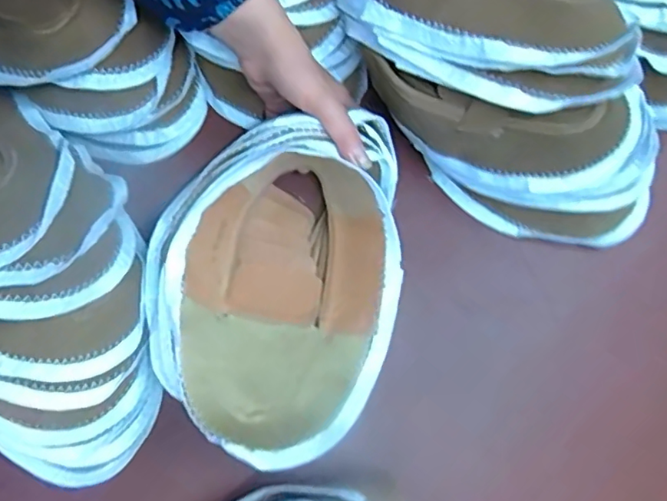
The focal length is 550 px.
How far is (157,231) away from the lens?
0.47 meters

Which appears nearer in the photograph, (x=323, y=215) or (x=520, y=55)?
(x=520, y=55)

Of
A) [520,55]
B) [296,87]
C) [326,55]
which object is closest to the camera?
[520,55]

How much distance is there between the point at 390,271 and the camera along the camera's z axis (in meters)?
0.48

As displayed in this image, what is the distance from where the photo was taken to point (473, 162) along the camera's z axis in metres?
0.49

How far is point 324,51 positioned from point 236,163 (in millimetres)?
157

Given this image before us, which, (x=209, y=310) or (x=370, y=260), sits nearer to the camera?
(x=209, y=310)

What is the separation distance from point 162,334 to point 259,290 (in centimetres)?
9.4

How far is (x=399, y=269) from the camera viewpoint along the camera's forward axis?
1.576 ft

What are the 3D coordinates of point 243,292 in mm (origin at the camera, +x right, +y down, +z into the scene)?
(-79, 37, 479)

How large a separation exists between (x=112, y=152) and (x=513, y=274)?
0.42 m

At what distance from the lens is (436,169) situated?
1.802ft

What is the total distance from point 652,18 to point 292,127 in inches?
13.80

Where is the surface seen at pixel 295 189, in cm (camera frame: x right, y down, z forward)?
(-3.8, -6.1, 54.6)

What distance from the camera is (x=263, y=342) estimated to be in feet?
1.52

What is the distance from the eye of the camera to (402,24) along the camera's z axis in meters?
0.44

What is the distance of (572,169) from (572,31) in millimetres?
122

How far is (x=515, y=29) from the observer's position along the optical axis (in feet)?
1.34

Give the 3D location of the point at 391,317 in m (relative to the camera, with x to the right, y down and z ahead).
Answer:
(0.050, 0.058, 0.474)

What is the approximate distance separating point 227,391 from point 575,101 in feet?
1.18

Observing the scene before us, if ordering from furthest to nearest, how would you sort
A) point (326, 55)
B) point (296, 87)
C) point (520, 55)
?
point (326, 55) > point (296, 87) > point (520, 55)

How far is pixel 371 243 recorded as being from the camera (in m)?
0.49
